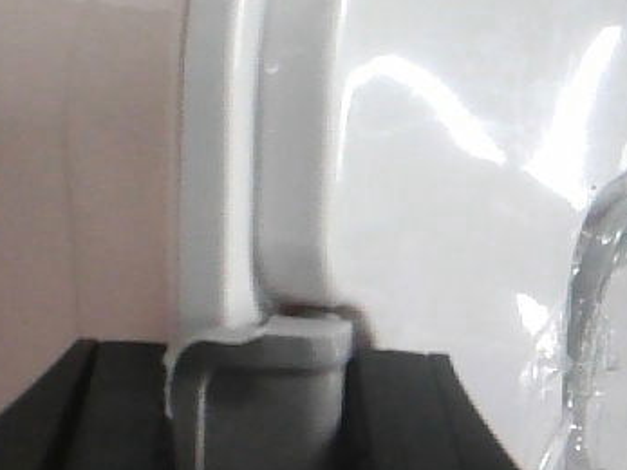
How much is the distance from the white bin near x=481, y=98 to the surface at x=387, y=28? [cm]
Best guess: 2.7 cm.
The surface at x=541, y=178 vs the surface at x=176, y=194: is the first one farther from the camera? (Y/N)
Y
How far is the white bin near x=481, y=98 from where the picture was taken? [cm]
It's 13.8 cm away.
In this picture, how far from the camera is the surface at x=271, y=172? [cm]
The surface at x=271, y=172 sits about 11.7 cm away.
